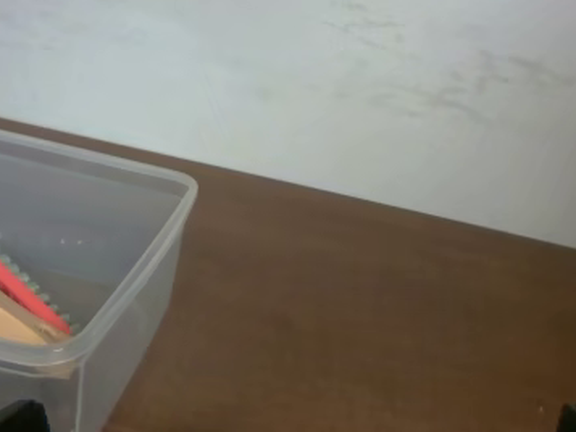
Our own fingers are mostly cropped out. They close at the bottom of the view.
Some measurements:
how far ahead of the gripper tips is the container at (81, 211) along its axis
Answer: Roughly 0.265 m
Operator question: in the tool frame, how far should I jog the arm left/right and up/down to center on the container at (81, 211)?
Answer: 0.152 m to the left, 0.065 m down
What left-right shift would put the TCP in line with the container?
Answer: 0.152 m to the left
